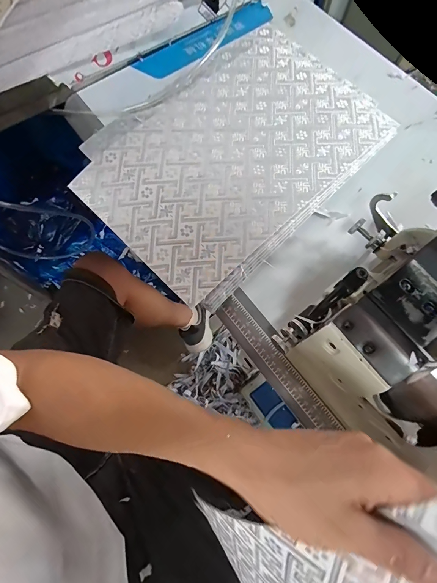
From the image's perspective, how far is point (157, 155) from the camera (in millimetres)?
440

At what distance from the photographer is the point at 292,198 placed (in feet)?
1.355

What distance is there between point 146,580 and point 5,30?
29.04 inches

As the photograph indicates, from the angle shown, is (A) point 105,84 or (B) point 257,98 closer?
(B) point 257,98

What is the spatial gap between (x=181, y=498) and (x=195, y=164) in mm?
495

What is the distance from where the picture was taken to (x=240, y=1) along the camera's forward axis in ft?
1.787

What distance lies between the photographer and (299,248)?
1.370 ft

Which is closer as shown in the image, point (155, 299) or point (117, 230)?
point (117, 230)

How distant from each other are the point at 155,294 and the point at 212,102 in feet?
1.522

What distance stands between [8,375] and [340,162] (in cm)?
46.8

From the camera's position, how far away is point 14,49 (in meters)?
0.405

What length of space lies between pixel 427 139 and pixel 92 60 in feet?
1.770

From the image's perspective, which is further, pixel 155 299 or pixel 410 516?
pixel 155 299

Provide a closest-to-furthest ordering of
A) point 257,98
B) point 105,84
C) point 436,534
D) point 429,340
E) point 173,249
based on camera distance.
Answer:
point 436,534, point 429,340, point 173,249, point 257,98, point 105,84

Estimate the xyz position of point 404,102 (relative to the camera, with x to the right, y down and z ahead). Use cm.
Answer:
(30.6, -31.1, 49.2)

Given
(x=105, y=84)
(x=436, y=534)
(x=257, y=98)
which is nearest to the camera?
(x=436, y=534)

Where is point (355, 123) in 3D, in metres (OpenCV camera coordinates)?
(0.206, -0.253, 0.451)

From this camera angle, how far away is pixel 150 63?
54.0 cm

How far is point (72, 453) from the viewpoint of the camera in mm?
425

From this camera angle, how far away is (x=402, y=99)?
49.5cm

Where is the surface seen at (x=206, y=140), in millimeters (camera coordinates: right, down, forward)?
(-18, -226, 446)

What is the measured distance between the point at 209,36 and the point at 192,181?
0.336 metres

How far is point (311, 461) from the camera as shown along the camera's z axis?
0.626ft
